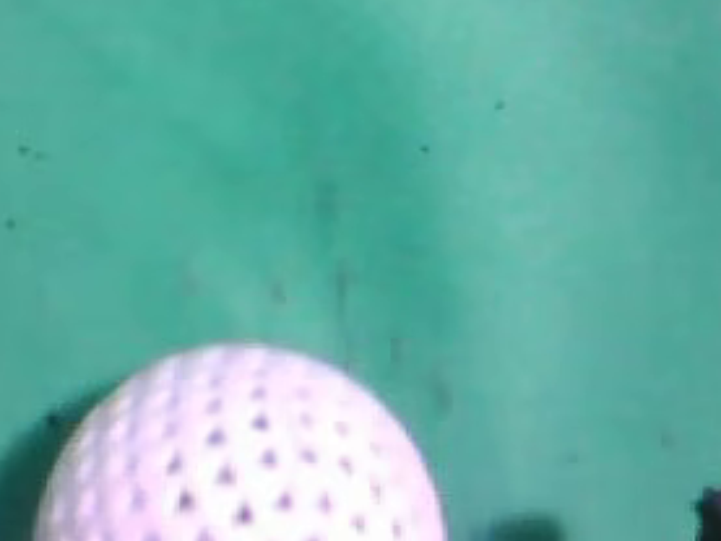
distance from camera to point (115, 144) - 13.8 centimeters
point (32, 394) to point (675, 295) straight line - 7.7 centimeters
point (547, 373) to point (654, 334) dist - 1.4 centimeters
